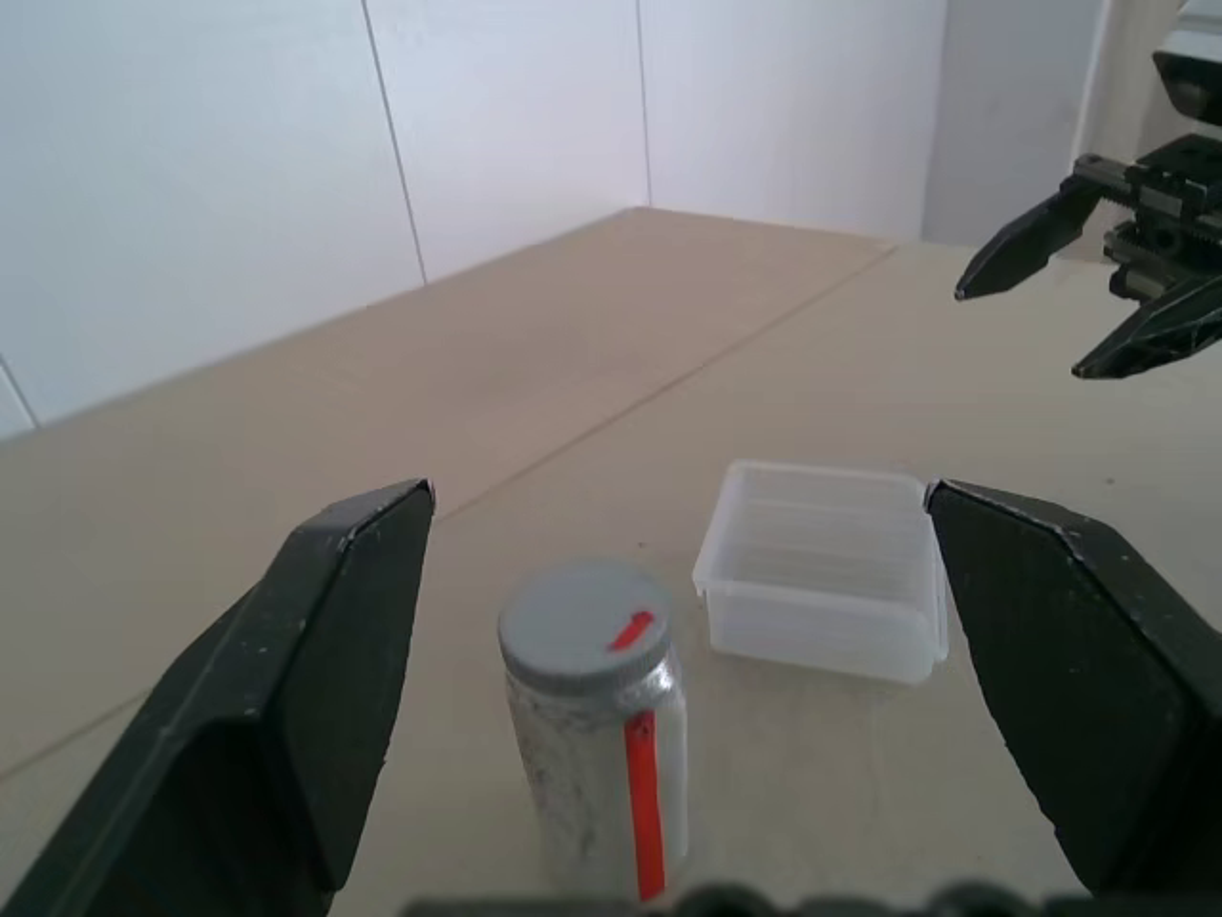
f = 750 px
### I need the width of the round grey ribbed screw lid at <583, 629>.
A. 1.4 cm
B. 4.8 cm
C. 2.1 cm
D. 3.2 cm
B

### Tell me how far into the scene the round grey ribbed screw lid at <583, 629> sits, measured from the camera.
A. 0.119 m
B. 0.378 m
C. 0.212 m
C

